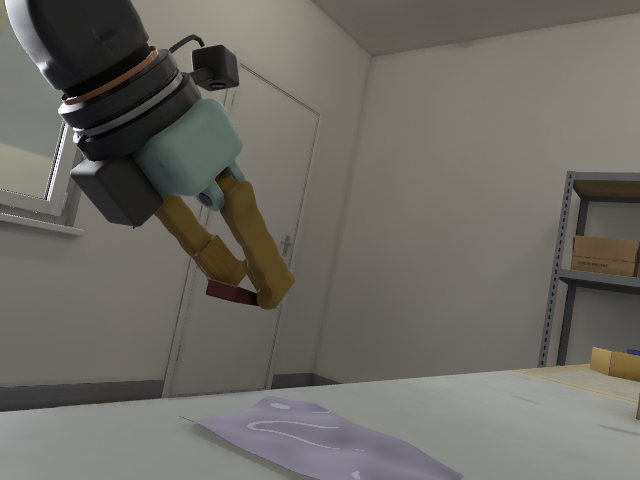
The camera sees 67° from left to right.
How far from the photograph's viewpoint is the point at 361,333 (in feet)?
11.650

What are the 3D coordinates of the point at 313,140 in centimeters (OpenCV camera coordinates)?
(-4.7, -72.4, 350.8)

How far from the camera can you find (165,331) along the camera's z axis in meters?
2.687

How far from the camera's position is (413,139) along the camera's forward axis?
3590 mm

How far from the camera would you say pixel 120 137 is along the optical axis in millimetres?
230

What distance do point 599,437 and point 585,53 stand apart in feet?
10.931

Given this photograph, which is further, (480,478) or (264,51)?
(264,51)

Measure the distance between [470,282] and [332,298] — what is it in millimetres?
1101

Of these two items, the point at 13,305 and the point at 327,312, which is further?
the point at 327,312

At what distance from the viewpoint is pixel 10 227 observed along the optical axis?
2042 mm

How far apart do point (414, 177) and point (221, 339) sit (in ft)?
5.805

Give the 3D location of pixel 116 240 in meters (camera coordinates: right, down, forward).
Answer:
(-1.018, 0.002, 2.413)

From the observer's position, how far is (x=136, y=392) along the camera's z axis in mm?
2567

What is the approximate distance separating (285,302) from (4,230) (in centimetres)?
182.8

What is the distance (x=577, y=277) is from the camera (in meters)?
2.353

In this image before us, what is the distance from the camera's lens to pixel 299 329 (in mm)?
3590

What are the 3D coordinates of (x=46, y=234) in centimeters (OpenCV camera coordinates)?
(-122.2, -2.5, 215.6)

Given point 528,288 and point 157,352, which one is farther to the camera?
point 528,288

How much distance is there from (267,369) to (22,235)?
1.831 metres

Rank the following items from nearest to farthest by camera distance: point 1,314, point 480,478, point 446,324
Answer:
point 480,478
point 1,314
point 446,324

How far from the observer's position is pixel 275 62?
123.62 inches

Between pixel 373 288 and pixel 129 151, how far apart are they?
338.5 centimetres

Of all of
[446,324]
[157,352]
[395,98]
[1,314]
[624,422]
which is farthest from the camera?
[395,98]
